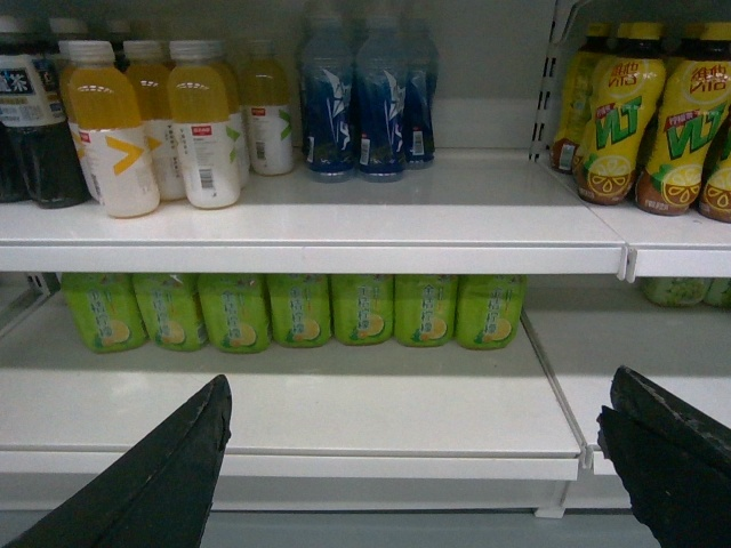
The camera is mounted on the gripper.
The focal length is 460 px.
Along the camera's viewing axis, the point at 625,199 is sixty centimetres out.
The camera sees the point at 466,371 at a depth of seventy centimetres.
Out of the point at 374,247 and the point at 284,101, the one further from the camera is the point at 284,101.
